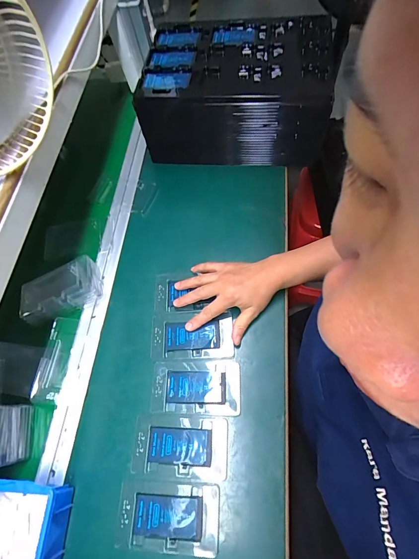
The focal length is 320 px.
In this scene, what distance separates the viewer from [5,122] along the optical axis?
0.38m

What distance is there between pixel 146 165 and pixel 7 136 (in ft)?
1.00

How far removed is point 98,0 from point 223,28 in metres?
0.23

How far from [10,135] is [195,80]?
332 millimetres

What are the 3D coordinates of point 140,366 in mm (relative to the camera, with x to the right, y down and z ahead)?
(-106, 132, 484)

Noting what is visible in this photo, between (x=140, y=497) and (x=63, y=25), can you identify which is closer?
(x=140, y=497)

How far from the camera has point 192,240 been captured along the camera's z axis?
0.60 metres

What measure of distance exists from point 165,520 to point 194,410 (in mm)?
132

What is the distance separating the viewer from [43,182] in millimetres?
427

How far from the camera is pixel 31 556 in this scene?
0.38 m

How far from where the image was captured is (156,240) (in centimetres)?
59.6

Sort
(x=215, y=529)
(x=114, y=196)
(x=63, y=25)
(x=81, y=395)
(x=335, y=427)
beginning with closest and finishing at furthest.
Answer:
(x=335, y=427) → (x=215, y=529) → (x=81, y=395) → (x=114, y=196) → (x=63, y=25)

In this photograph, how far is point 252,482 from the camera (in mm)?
411

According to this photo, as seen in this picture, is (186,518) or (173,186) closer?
(186,518)

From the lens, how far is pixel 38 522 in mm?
401

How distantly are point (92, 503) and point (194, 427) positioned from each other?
0.17 metres

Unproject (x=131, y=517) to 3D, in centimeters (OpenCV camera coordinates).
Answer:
(-9.9, 30.2, 40.2)

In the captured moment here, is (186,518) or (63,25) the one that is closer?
(186,518)

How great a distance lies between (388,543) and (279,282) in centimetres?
32.1

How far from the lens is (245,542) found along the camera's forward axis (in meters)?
0.39

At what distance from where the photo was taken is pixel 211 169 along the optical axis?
65.8 centimetres

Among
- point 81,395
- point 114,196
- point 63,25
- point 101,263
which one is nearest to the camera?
point 81,395

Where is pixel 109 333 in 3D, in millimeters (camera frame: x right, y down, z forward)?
(-164, 90, 523)
